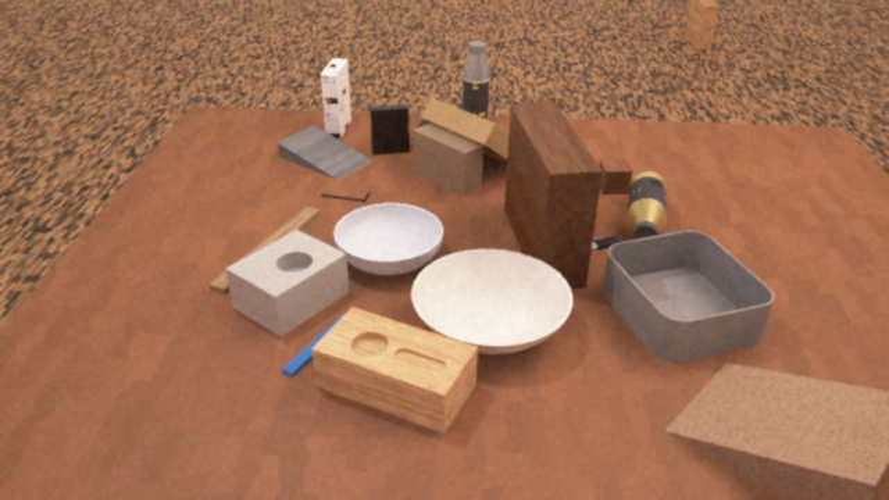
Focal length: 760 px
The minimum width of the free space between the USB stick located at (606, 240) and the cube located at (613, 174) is 5.0 in.
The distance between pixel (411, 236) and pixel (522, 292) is 7.4 in.
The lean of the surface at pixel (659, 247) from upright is 0°.
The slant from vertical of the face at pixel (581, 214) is 0°.
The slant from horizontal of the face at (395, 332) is 1°.
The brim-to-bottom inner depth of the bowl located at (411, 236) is 1.6 in.
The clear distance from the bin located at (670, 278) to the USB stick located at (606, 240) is 2.6 in.
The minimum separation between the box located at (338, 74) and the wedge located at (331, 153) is 0.7 in.
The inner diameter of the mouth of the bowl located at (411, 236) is 5.2 in.
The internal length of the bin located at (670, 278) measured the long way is 6.0 in.
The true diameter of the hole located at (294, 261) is 1.7 in.
